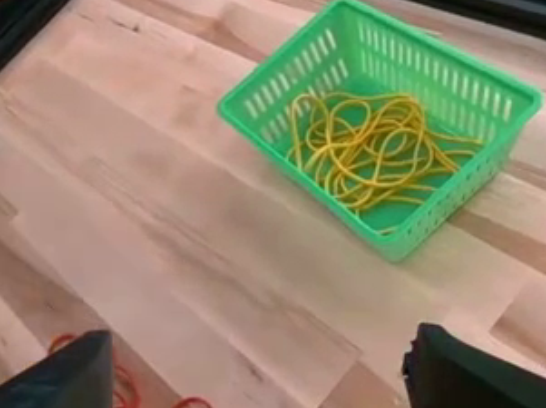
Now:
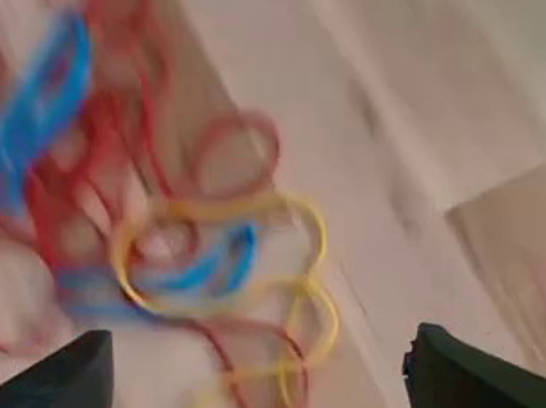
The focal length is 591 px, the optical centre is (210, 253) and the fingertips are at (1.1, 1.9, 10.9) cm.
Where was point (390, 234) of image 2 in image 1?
out of view
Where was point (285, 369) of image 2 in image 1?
out of view
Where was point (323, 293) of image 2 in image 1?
out of view
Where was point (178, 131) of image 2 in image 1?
out of view
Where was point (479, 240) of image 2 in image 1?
out of view
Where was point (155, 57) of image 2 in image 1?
[125, 384]
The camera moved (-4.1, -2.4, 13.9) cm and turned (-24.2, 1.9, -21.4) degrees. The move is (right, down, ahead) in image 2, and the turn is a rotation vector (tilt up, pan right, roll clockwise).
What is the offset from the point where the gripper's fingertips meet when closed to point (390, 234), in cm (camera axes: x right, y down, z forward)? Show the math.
In image 1: out of view, so can't triangulate
Depth by eye ≈ 19.6 cm
Right of the camera = (x - centre x) · depth / focal length = (390 - 210) · 19.6 / 591 = 6.0 cm
Down from the camera = (y - centre y) · depth / focal length = (234 - 253) · 19.6 / 591 = -0.6 cm
Offset = (right, down, depth) - fingertips = (6.0, -0.6, 19.6) - (1.1, 1.9, 10.9) = (4.9, -2.5, 8.7) cm
Is that point where the fingertips would close? no
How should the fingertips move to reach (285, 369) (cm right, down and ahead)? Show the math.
In image 1: out of view, so can't triangulate
Depth by eye ≈ 19.5 cm
Right of the camera = (x - centre x) · depth / focal length = (285 - 210) · 19.5 / 591 = 2.5 cm
Down from the camera = (y - centre y) · depth / focal length = (369 - 253) · 19.5 / 591 = 3.8 cm
Offset = (right, down, depth) - fingertips = (2.5, 3.8, 19.5) - (1.1, 1.9, 10.9) = (1.4, 1.9, 8.6) cm
Is that point where the fingertips would close? no
